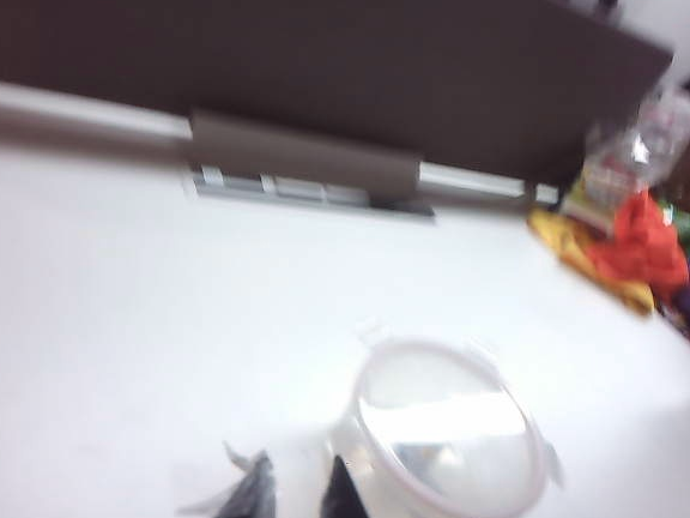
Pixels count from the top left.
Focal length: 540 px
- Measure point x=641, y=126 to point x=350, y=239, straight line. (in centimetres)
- 60.9 cm
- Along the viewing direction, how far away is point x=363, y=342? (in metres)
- 0.561 m
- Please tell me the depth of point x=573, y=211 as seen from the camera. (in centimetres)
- 95.0 cm
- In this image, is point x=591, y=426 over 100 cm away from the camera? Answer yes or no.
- No
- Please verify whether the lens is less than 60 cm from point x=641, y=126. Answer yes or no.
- No
